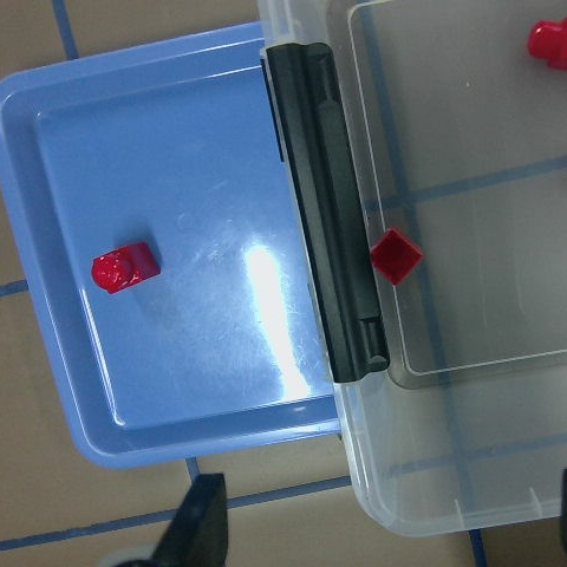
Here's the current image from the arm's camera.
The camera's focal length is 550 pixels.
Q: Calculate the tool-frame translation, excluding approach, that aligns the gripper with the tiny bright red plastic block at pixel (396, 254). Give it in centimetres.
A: 2.1 cm to the right, 5.2 cm up
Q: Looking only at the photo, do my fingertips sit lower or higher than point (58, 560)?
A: higher
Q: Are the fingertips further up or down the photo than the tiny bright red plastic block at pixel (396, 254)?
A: down
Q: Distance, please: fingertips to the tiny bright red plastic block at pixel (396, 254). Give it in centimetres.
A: 25.7 cm
